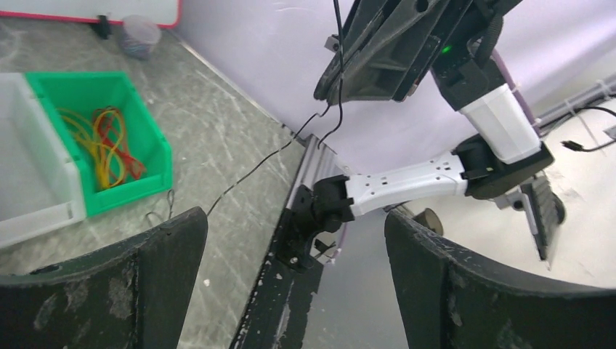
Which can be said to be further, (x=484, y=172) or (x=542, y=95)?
(x=542, y=95)

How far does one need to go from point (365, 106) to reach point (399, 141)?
0.427ft

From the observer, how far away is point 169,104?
58.9cm

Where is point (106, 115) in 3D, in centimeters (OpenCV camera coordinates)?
(-30.7, -9.3, 47.5)

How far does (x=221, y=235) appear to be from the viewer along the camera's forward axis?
0.528 meters

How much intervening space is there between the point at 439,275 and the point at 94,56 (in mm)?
643

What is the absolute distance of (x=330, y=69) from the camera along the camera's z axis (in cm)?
17.4

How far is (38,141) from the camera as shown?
371 millimetres

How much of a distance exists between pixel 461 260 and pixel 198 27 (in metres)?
0.797

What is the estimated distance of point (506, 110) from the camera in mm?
376

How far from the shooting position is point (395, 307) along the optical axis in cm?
73.3

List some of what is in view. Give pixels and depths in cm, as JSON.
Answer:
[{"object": "green bin", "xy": [156, 156], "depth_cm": 46.1}]

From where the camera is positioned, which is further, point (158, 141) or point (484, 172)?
point (484, 172)

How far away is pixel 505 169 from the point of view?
0.477 metres

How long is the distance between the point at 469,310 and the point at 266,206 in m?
0.568

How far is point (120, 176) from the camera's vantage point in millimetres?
450

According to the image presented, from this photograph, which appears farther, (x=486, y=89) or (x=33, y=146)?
(x=33, y=146)

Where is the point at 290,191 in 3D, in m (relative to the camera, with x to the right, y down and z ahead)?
(-0.036, 0.033, 0.693)
